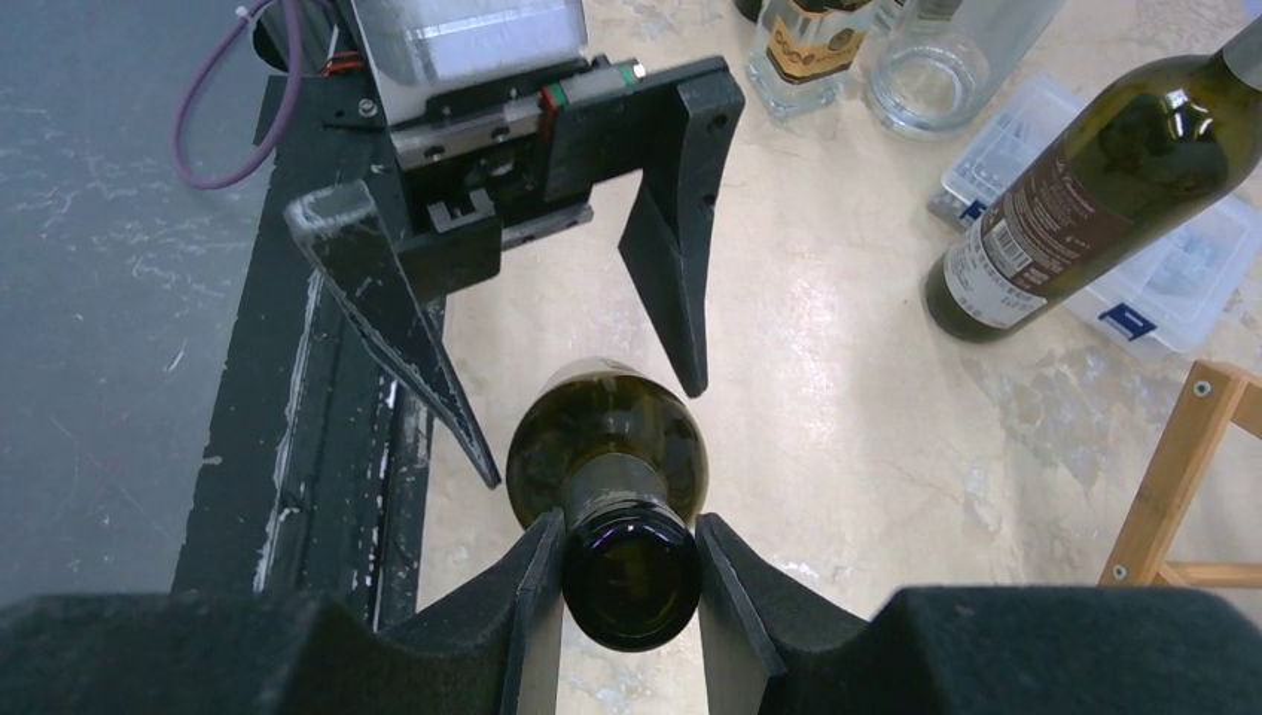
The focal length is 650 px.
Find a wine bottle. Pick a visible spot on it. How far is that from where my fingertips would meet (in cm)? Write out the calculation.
Where the fingertips would meet: at (632, 525), depth ≈ 14.6 cm
Wine bottle: at (1158, 148), depth ≈ 28.6 cm
Forward = object depth - fingertip depth = 28.6 - 14.6 = 14.0 cm
Right of the fingertips ≈ 23.4 cm
Down from the fingertips ≈ -13.3 cm
Total distance = √(forward² + right² + down²) = √(14.0² + 23.4² + (-13.3)²) = 30.3 cm
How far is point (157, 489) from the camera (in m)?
0.388
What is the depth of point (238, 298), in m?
0.433
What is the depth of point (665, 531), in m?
0.126
